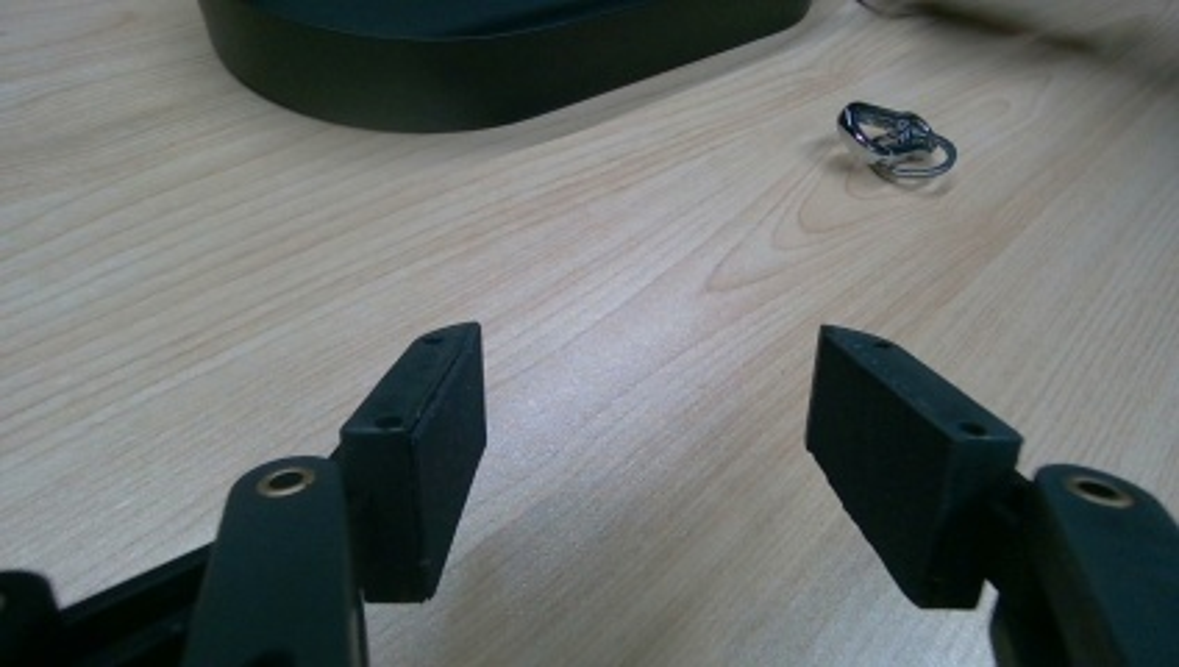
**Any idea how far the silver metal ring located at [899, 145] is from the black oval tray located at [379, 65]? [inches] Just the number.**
6.9

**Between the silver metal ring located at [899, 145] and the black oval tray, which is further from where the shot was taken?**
silver metal ring

